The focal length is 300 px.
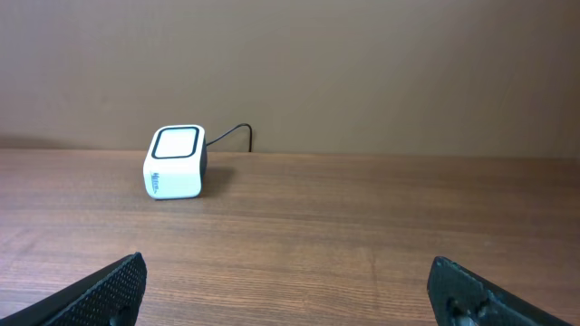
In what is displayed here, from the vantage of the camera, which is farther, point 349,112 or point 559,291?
point 349,112

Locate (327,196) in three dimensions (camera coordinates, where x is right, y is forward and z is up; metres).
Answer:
(0.066, 0.480, -0.057)

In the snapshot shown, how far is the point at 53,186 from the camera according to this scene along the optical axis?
52.7 cm

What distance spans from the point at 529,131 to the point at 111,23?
33.31 inches

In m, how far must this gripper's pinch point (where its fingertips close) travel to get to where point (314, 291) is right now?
0.243

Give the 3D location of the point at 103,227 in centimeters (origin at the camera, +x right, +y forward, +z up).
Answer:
(-26.3, 41.8, -9.4)

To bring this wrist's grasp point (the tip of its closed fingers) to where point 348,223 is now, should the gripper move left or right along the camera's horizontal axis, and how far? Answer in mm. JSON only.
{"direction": "right", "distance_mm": 87}

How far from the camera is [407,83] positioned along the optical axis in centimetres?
55.8

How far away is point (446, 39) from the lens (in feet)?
1.701

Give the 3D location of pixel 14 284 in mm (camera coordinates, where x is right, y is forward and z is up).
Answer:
(-306, 328, -138)

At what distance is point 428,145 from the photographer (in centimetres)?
61.0

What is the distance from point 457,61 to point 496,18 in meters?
0.084

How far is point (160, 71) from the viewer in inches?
23.26

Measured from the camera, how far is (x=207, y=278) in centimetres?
33.2

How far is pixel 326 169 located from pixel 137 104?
0.426 m

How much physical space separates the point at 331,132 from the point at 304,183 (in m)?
0.153

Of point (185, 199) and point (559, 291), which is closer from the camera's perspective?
point (559, 291)

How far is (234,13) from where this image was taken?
531mm

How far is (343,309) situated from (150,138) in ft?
1.827

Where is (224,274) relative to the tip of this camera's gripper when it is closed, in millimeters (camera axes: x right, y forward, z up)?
(-72, 241, -94)

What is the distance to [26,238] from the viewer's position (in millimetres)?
399

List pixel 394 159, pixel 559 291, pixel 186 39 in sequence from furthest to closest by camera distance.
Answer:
pixel 394 159, pixel 186 39, pixel 559 291

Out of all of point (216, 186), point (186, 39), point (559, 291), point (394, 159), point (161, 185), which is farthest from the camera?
point (394, 159)

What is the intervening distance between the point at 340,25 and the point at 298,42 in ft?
0.260

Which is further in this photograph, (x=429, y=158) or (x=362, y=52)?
(x=429, y=158)

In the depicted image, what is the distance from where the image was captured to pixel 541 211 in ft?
1.415

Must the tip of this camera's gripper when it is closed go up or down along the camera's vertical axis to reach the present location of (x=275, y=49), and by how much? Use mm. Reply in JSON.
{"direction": "up", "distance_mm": 248}
